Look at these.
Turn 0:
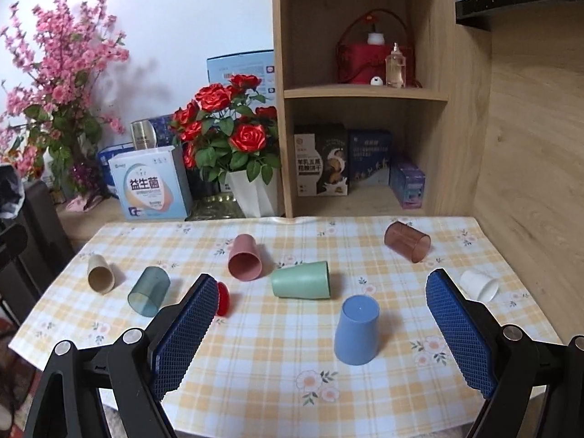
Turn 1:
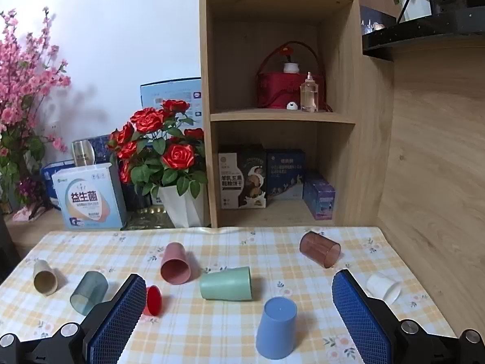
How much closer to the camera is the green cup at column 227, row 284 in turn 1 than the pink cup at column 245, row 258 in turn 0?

3.8 in

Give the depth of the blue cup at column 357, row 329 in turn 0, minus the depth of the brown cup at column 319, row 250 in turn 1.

-9.6 in

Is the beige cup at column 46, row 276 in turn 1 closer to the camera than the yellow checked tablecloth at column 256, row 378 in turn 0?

no

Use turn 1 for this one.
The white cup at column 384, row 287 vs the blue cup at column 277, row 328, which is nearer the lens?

the blue cup

